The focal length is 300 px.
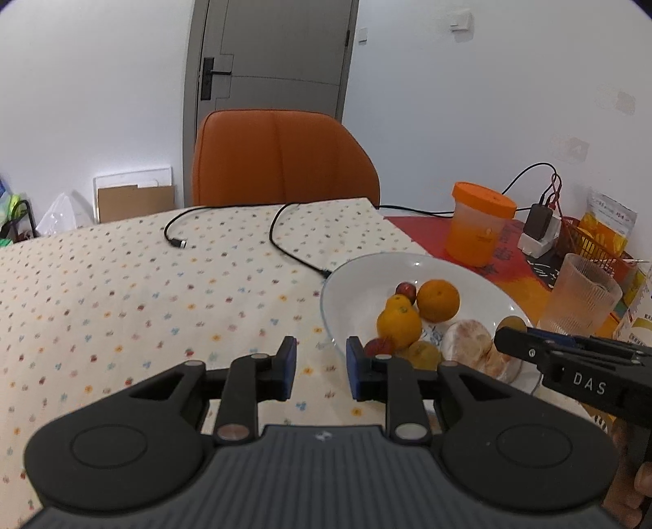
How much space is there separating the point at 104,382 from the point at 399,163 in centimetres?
130.2

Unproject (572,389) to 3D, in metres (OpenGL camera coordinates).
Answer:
(0.129, -0.061, -0.108)

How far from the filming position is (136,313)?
0.804ft

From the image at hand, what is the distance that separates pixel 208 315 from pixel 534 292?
44.6 cm

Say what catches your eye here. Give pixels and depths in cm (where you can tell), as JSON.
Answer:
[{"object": "worktop", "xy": [122, 292], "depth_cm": 26.4}, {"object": "black cable", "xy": [272, 239]}]

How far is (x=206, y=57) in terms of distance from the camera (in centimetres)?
115.5

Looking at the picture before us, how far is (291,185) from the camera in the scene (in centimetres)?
67.2

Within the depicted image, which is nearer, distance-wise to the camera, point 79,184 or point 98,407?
point 98,407

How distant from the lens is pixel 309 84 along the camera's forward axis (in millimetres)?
1442

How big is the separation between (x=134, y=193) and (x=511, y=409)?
1681mm

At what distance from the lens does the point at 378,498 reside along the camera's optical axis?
4.1 centimetres

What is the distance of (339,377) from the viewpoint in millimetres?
223

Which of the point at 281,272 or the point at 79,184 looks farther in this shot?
the point at 79,184

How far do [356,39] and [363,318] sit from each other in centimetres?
171.5

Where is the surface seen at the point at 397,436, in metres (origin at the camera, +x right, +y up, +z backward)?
(0.016, -0.036, -0.058)

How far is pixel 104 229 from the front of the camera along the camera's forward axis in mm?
367

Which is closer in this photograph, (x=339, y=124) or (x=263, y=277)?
(x=263, y=277)

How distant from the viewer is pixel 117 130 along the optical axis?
1171 millimetres
